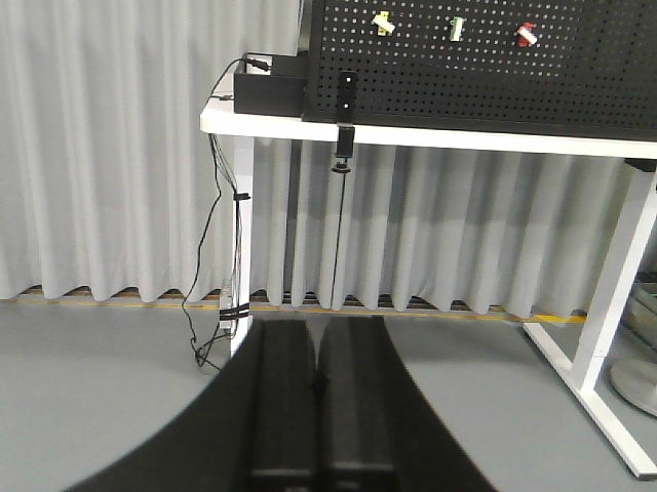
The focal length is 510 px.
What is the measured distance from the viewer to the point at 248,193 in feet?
3.959

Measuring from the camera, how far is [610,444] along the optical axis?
1.409 metres

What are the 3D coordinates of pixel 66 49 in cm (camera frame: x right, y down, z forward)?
(-72.8, -50.8, 148.1)

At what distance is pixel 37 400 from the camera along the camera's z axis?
136.8 cm

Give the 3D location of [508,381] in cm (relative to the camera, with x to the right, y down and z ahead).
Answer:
(61.7, 50.8, 161.9)

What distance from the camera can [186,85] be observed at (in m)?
1.543

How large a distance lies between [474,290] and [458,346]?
0.256 m

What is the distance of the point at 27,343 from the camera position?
1.580 m

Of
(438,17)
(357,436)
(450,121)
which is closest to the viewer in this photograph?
(357,436)

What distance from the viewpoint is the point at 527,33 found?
872 mm

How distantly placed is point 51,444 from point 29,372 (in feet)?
1.013

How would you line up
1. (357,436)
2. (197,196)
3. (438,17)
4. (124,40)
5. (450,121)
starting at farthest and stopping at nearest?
1. (197,196)
2. (124,40)
3. (450,121)
4. (438,17)
5. (357,436)

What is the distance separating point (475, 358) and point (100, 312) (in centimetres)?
130.7

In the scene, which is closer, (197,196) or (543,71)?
(543,71)

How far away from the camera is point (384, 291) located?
6.330ft

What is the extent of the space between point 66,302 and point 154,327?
1.173 ft

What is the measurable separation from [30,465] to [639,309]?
79.36 inches

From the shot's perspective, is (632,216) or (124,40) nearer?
(632,216)

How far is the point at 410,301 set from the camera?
6.431ft

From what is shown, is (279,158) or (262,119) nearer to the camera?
(262,119)

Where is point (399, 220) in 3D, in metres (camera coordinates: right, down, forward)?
(0.299, -0.009, 1.788)

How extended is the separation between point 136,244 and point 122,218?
0.330ft

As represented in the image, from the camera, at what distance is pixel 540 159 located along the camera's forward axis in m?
1.706
